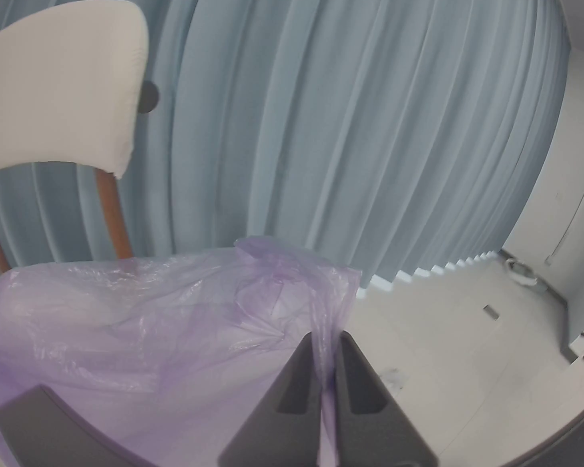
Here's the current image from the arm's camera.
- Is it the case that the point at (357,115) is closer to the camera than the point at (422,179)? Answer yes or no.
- yes
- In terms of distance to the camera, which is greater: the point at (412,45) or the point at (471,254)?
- the point at (471,254)
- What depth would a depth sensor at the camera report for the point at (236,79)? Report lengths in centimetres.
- around 40.9 cm
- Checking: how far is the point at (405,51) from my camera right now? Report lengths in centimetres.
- around 41.8 cm
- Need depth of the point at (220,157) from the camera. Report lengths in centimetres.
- around 50.8 cm
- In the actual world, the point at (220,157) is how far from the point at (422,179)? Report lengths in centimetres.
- around 78.7 cm
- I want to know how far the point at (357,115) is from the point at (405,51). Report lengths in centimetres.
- around 25.6 cm
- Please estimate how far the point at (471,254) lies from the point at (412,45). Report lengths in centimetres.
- around 168.7 cm
